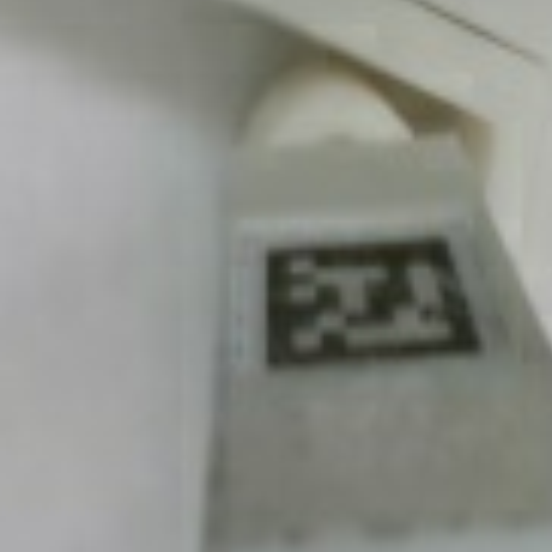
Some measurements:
The z-distance from the camera to pixel (518, 203) is 13.4 centimeters.
The camera sees pixel (482, 69) at a depth of 13.2 centimeters.
Checking pixel (21, 536) against pixel (445, 106), the farther from the camera turns out to be pixel (21, 536).
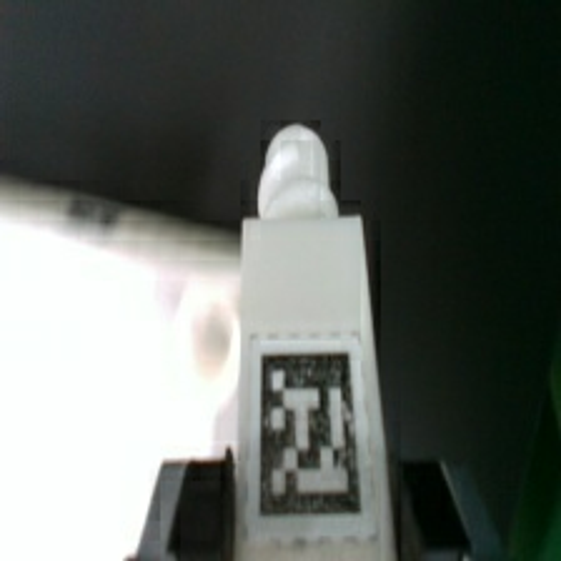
The z-distance from the camera to pixel (349, 159) is 20.3 centimeters.
The camera sees pixel (359, 61) at a depth of 19.7 centimeters.
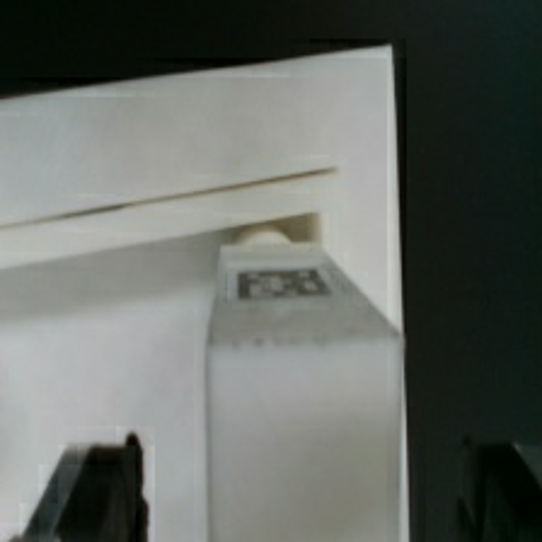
The z-distance from the camera to pixel (136, 260) is 14.0 centimeters.
The camera sees the leg at pixel (296, 364) at a depth of 6.0 centimeters.
